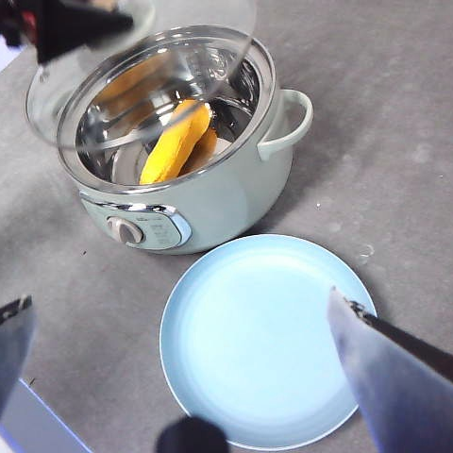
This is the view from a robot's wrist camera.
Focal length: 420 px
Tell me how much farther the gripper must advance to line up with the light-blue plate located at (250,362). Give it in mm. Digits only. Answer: 206
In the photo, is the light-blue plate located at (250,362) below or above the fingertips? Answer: below
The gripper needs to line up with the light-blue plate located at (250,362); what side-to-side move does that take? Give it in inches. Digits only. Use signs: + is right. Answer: +2.4
